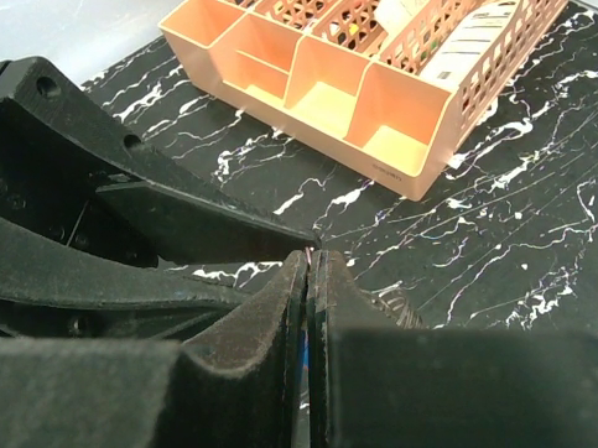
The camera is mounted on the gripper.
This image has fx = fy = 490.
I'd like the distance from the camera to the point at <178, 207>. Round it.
0.18 meters
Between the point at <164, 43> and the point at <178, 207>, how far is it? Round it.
0.55 meters
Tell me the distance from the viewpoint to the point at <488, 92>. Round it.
0.46 meters
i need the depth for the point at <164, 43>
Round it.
0.66 meters
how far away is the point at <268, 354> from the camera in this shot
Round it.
0.07 meters
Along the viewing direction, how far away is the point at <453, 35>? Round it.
0.50 meters
